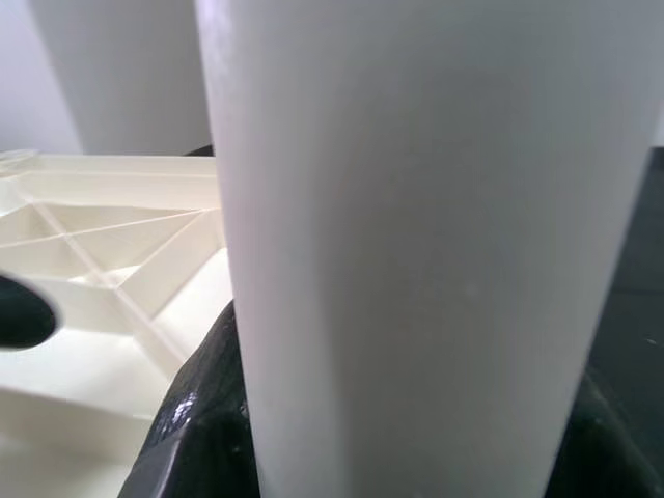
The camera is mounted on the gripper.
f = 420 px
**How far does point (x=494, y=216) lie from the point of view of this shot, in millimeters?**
48

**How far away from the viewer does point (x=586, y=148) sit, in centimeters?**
4.8

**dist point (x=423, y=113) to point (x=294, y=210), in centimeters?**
1.8

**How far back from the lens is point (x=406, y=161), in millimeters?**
46

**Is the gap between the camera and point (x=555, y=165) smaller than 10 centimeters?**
yes

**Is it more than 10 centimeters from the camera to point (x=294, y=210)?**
no

